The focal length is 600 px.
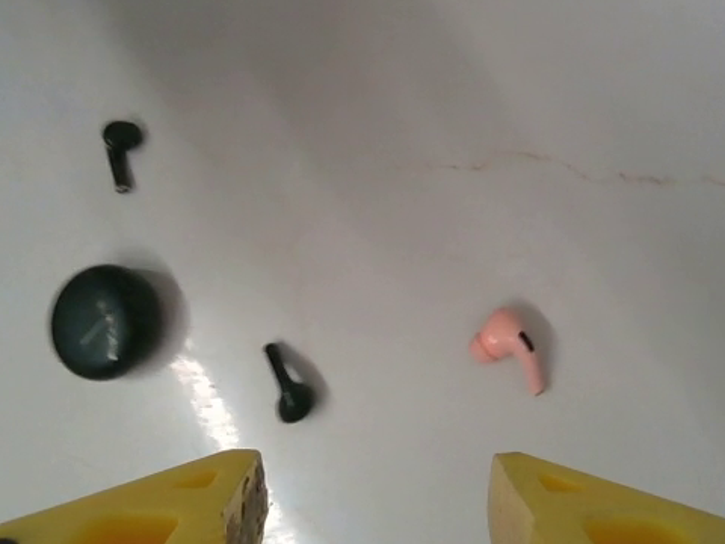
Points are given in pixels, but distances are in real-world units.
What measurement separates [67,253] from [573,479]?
0.259 meters

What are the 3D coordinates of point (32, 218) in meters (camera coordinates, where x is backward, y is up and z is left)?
(-0.284, 0.026, 0.158)

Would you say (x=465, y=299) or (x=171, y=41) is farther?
(x=171, y=41)

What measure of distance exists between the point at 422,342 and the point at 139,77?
18.0 cm

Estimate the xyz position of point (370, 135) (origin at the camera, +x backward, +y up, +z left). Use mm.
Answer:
(-241, 56, -3)

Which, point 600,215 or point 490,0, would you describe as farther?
point 490,0

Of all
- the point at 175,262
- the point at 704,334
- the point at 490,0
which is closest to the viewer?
the point at 704,334

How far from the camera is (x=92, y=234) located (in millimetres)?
273

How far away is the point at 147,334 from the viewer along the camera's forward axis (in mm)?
248

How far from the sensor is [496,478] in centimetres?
8.8

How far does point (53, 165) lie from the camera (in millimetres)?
284

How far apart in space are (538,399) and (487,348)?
27mm

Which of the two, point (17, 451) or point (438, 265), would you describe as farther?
point (17, 451)

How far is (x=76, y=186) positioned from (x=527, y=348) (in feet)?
0.709

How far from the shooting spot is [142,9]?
28.0 centimetres

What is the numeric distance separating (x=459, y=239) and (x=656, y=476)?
0.349 ft

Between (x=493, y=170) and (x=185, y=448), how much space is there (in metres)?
0.168

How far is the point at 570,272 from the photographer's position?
214 millimetres

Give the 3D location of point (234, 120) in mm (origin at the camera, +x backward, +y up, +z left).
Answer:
(-259, 66, 56)

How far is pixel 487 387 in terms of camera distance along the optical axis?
0.217m

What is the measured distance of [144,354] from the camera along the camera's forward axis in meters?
0.251

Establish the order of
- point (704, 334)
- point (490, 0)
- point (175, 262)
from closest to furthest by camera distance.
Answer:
point (704, 334)
point (490, 0)
point (175, 262)

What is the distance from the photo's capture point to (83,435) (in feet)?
0.859
